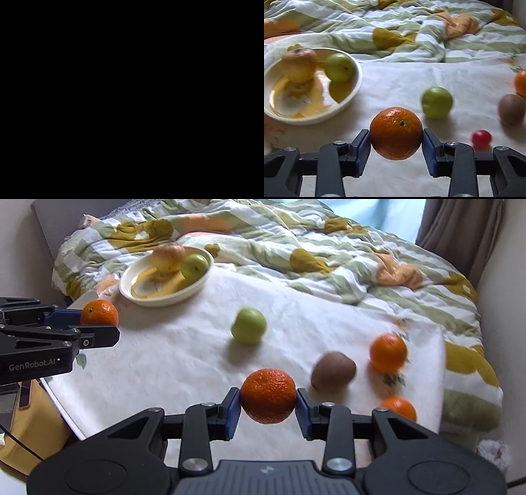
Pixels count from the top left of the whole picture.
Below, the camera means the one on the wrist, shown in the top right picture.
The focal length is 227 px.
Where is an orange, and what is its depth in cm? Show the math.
Position in the image: (396, 132)
Edge pixels: (396, 106), (396, 160)
Apparent span = 160 − 106 = 54 px
True span ≈ 3.4 cm
Depth = focal length × true span ÷ apparent span = 227 × 3.4 ÷ 54 = 14.3 cm
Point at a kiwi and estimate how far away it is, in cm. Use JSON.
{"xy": [512, 109], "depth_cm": 33.4}
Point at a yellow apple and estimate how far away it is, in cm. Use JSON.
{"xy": [299, 64], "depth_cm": 36.4}
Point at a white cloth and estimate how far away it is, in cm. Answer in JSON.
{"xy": [473, 80], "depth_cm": 43.6}
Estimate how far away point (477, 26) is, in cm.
99.0
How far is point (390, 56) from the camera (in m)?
0.756
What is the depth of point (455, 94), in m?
0.402
